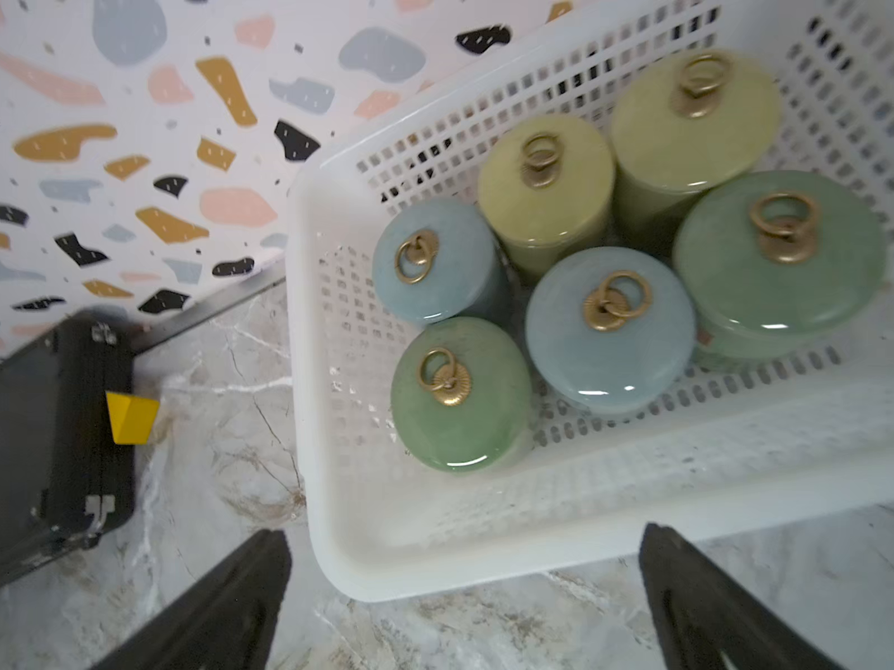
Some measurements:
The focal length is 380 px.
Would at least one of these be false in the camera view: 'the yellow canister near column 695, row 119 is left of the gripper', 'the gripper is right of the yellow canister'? yes
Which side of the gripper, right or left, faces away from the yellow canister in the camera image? left
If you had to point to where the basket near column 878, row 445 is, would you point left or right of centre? right
